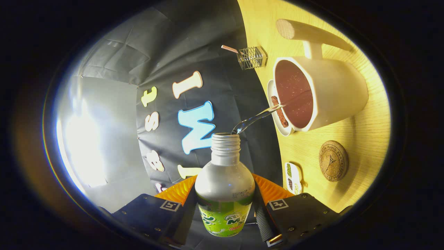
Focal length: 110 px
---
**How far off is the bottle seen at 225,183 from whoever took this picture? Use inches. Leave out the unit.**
3.5

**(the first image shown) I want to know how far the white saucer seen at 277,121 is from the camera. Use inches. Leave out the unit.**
14.9

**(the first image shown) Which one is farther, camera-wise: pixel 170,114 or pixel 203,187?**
pixel 170,114

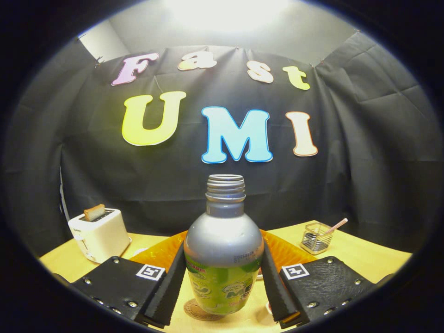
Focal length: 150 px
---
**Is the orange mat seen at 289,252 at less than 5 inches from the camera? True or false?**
True.

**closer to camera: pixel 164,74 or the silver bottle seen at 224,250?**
silver bottle seen at 224,250

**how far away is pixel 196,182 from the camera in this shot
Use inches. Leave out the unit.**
23.9

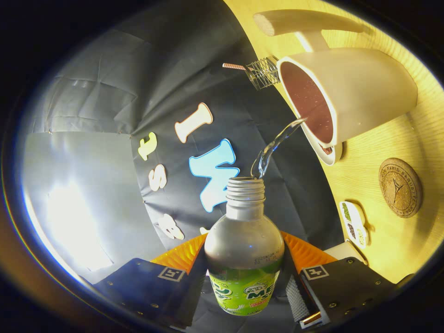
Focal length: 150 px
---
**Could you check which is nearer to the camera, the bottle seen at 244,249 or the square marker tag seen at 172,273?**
square marker tag

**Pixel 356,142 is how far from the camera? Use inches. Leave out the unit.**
6.9

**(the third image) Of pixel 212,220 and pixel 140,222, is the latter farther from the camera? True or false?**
True.

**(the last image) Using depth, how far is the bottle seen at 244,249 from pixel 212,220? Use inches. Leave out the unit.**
28.6

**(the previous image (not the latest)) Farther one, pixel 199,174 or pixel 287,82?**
pixel 287,82

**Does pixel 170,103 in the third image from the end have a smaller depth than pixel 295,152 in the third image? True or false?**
False.

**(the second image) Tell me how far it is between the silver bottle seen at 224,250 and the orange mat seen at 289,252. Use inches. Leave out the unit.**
2.0

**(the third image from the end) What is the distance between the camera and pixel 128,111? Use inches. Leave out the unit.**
40.9

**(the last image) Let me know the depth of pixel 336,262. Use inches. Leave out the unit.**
2.1

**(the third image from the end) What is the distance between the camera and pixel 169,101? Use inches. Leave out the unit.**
33.0

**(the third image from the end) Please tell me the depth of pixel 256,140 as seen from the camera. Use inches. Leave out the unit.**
24.0

